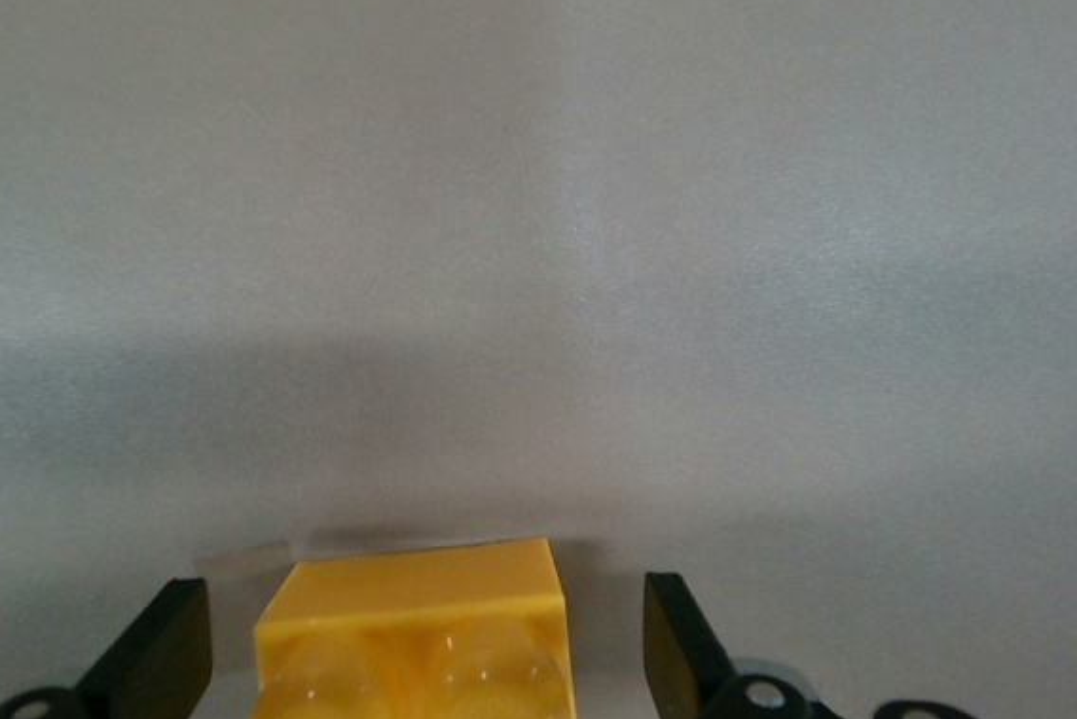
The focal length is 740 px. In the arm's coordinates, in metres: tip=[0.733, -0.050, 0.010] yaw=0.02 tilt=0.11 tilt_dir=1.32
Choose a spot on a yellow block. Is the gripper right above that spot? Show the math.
Yellow block: pixel (425, 653)
Spot straight below the gripper: (430, 589)
Gap right in the image ≈ 0.000 m
Gap up in the image ≈ -0.007 m
Image right, in the arm's axes = (cos(yaw), sin(yaw)) = (cos(0.02), sin(0.02)) = (1.000, 0.020)
Image up, in the arm's axes = (-sin(yaw), cos(yaw)) = (-0.020, 1.000)
Move = gap right * image right + gap up * image up = 0.000 * (1.000, 0.020) + (-0.007) * (-0.020, 1.000) = (0.000, -0.007) m
Goal = tip + move = (0.733, -0.050) + (0.000, -0.007) = (0.733, -0.057) m
Distance to move = sqrt(0.000^2 + (-0.007)^2) = 0.007 m
Lined up (within 0.02 m)? 0.007 < 0.02, so yes
